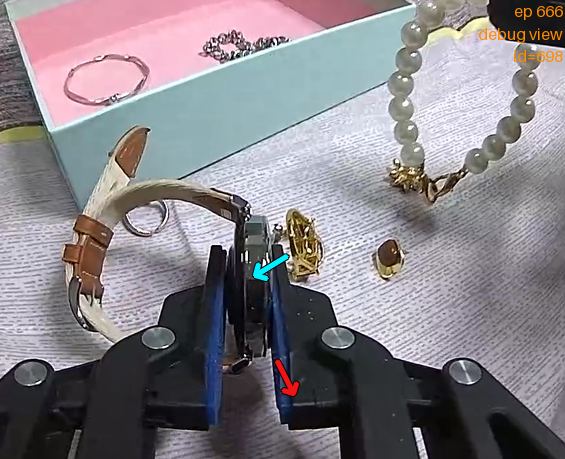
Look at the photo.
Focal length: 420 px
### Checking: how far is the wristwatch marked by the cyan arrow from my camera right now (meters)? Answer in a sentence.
Relative to the camera, the wristwatch marked by the cyan arrow sits at a depth of 0.098 meters.

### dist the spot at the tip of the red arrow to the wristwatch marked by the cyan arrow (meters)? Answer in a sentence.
Measured in 3D, the distance from the spot at the tip of the red arrow to the wristwatch marked by the cyan arrow is 0.033 meters.

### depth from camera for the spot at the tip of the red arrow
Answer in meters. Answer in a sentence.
As far as I can tell, the spot at the tip of the red arrow is 0.074 meters from the camera.

